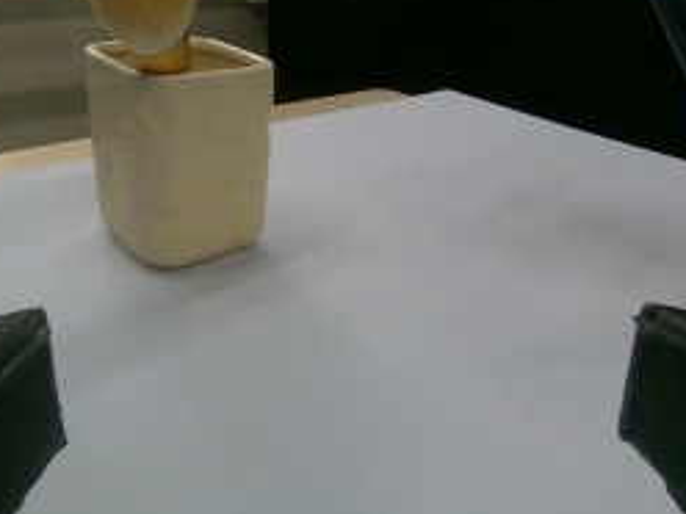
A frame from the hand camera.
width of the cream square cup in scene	9 cm
